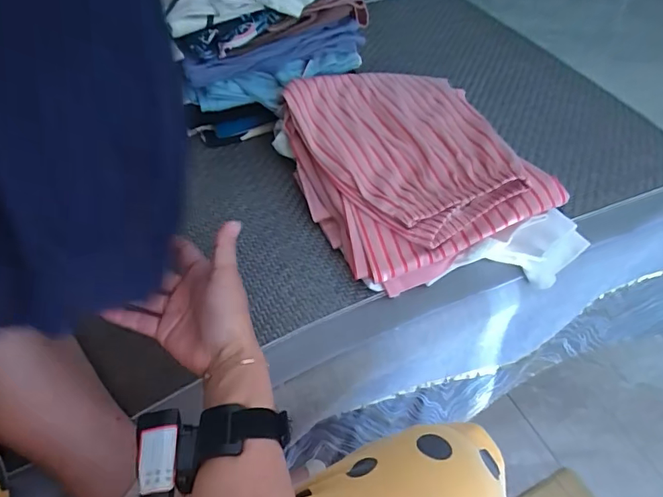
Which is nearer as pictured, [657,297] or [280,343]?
[280,343]

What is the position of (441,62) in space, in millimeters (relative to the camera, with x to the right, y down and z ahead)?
(186, -313, 787)

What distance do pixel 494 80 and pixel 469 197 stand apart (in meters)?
0.35

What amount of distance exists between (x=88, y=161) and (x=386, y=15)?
2.255ft

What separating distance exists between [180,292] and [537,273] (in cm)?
36.2

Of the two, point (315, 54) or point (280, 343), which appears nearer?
point (280, 343)

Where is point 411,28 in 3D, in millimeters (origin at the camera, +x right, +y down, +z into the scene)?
(149, -409, 869)

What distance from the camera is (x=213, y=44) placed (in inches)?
21.12

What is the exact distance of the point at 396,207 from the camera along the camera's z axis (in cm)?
48.4

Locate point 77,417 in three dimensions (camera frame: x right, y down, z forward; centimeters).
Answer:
(-23.3, 15.5, 43.2)

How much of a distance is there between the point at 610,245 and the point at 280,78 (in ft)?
1.47

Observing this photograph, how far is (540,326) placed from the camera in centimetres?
58.2

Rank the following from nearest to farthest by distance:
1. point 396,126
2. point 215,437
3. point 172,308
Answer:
1. point 215,437
2. point 172,308
3. point 396,126

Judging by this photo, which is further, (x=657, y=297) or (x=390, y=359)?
(x=657, y=297)

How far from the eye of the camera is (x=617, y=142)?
64.7 cm

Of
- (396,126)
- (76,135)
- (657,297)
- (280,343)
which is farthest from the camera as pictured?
(657,297)

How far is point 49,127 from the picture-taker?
34.0 centimetres

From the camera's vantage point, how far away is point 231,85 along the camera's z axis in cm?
57.6

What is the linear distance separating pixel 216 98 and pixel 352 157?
7.70 inches

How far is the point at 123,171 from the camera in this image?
0.38 metres

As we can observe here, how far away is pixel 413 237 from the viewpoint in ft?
1.57

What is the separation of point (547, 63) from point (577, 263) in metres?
0.42

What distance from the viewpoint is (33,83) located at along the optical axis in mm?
314
